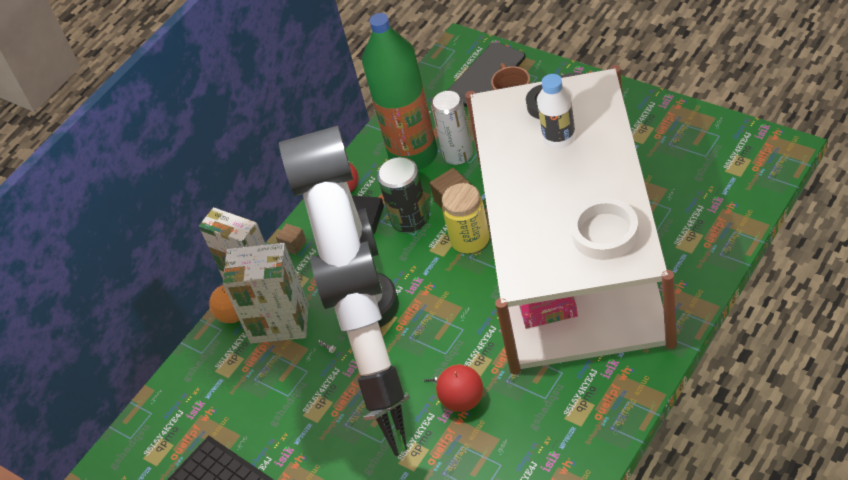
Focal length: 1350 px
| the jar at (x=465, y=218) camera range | 7.0 feet |
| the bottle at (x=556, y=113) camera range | 6.6 feet |
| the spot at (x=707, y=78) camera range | 11.4 feet |
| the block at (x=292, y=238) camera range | 7.4 feet |
